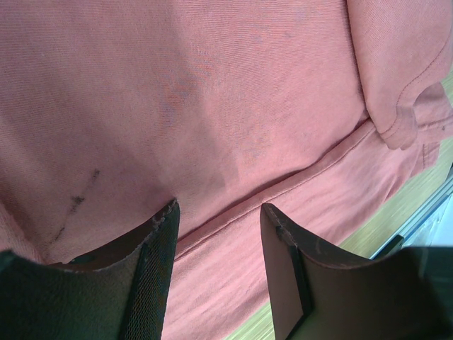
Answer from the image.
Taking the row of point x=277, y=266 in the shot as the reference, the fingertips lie above it.
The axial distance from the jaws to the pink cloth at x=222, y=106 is 3.2 cm.
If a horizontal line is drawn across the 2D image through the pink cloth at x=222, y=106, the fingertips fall below it.
